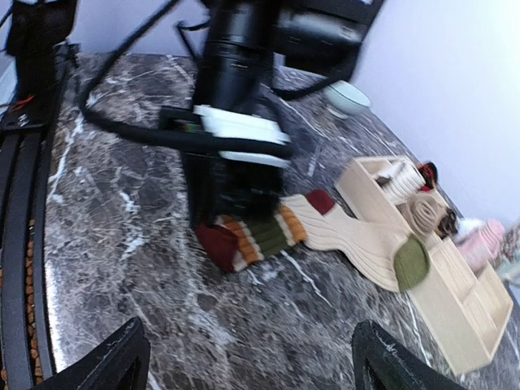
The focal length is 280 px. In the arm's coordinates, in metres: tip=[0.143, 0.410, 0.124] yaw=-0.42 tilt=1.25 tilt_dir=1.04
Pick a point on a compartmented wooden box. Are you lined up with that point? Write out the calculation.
Compartmented wooden box: at (466, 324)
Where the gripper would land if lowered vertically: (201, 374)
Offset right in the image ≈ 0.270 m
Offset up in the image ≈ 0.026 m
Image right, in the arm's axes = (cos(yaw), sin(yaw)) = (cos(-0.42), sin(-0.42)) = (0.913, -0.408)
Image up, in the arm's axes = (-sin(yaw), cos(yaw)) = (0.408, 0.913)
Move = offset right · image right + offset up · image up = 0.270 · (0.913, -0.408) + 0.026 · (0.408, 0.913) = (0.257, -0.086) m
Goal = tip + move = (0.143, 0.410) + (0.257, -0.086) = (0.400, 0.324) m
Length of the move = √(0.257² + (-0.086)²) = 0.271 m
Lined up (within 0.02 m)? 0.271 ≥ 0.02, so no
